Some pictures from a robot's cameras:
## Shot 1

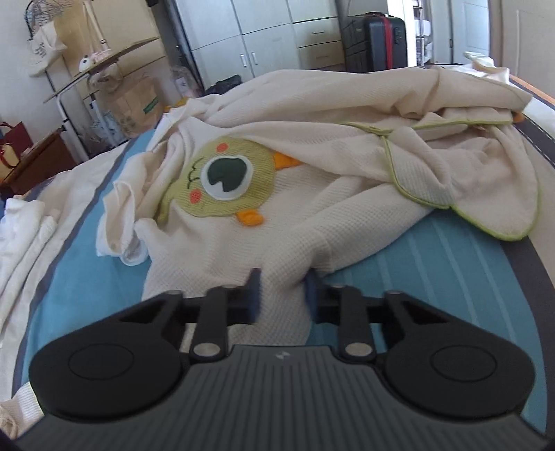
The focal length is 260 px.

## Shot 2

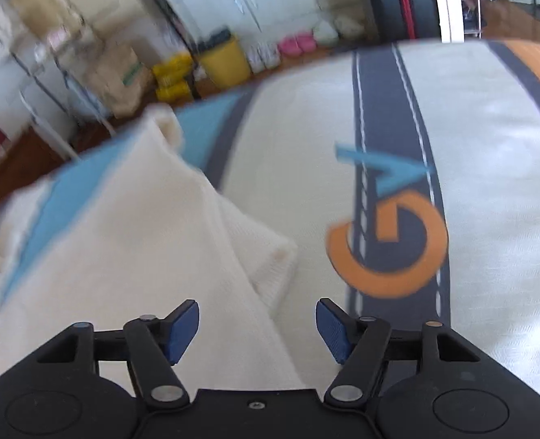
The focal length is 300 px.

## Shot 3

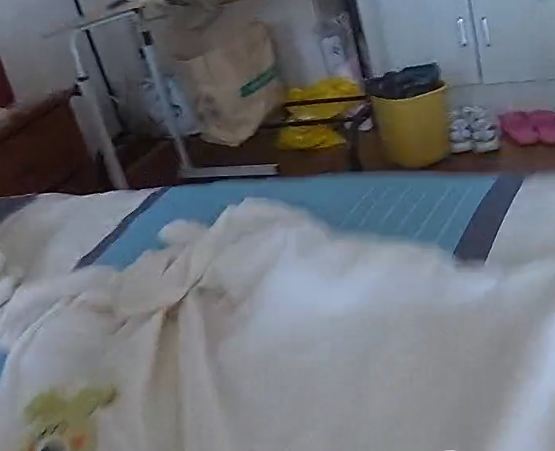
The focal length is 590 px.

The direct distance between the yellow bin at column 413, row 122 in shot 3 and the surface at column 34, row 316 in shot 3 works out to 1255 mm.
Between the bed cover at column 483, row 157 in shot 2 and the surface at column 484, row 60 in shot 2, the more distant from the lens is the surface at column 484, row 60 in shot 2.
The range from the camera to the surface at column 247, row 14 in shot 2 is 1302 mm.
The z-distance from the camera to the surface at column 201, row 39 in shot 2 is 1373 mm.
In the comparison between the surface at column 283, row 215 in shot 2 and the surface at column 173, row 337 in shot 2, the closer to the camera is the surface at column 173, row 337 in shot 2.
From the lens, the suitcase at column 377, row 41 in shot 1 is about 853 mm away.
